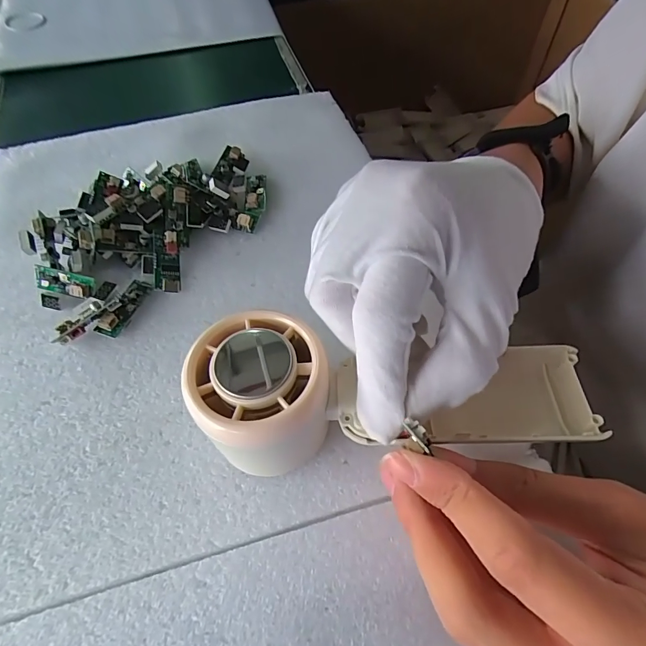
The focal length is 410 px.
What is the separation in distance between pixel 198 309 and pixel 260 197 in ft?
0.30

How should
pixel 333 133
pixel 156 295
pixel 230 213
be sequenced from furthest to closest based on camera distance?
pixel 333 133 > pixel 230 213 > pixel 156 295

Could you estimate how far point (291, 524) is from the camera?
17.3 cm

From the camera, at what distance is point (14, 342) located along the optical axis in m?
0.22

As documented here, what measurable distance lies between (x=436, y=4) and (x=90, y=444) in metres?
0.92

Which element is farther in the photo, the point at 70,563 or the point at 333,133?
the point at 333,133

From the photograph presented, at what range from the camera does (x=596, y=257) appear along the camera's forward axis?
0.860ft

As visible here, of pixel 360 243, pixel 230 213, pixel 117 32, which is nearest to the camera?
pixel 360 243

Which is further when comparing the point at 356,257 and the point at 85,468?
the point at 85,468

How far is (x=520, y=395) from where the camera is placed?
180mm

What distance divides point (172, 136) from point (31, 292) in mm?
167

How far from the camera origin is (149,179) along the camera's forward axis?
271 millimetres

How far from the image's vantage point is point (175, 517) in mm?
175

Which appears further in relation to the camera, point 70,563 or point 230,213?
point 230,213

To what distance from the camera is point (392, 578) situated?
16.4cm

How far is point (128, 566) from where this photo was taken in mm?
165

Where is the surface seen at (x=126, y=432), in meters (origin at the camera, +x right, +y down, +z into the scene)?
(-0.094, 0.053, 0.195)

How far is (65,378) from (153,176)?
143mm

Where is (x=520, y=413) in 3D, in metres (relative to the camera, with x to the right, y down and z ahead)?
(0.084, 0.039, 0.174)

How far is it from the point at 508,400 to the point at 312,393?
0.301 ft

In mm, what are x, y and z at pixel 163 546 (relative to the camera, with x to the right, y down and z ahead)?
(-66, 93, 168)

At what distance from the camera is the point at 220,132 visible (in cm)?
32.2

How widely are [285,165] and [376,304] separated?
0.20 metres
